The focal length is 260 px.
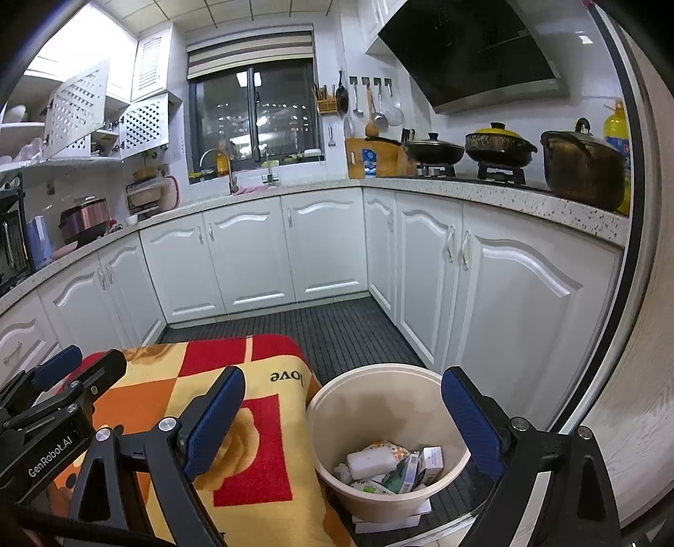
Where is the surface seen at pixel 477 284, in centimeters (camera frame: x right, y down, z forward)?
(36.2, -3.9, 61.4)

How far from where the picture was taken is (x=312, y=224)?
4.712ft

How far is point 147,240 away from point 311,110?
1586 millimetres

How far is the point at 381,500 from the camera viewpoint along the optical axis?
0.238 m

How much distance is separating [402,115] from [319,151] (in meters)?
0.691

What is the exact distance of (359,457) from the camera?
1.480ft

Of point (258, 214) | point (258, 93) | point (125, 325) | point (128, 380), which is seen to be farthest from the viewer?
point (258, 93)

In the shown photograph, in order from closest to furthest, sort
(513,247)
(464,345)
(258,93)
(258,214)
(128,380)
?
1. (128,380)
2. (513,247)
3. (464,345)
4. (258,214)
5. (258,93)

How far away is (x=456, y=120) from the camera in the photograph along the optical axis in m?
1.152

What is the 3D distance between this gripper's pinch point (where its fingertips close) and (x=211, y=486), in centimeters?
23.1

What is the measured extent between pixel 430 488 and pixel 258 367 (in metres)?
0.307

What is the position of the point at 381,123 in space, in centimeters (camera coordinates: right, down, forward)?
(28.6, -119.3, 146.0)

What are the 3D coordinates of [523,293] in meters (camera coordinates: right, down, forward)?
(0.390, -0.013, 0.449)

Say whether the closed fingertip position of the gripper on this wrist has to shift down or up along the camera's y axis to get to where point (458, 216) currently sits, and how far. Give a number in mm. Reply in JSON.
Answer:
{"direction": "up", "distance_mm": 263}

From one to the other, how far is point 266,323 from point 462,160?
4.865 feet

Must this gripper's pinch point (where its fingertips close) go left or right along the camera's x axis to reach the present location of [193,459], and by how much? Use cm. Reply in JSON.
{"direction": "left", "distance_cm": 4.9}

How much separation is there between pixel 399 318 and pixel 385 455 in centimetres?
81.5

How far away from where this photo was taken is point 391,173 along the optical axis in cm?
159.5

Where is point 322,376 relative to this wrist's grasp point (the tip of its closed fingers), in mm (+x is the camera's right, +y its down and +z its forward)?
(-72, 298, 961)

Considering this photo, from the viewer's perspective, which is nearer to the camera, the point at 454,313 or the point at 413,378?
the point at 413,378

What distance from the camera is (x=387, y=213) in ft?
3.686

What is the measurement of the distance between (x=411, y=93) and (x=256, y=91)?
1.225 metres

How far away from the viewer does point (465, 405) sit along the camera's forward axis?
0.303 feet

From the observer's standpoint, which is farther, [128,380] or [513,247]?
[513,247]

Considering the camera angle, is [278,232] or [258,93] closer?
[278,232]

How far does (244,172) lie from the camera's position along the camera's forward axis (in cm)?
168.0

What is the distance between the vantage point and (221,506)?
18.3cm
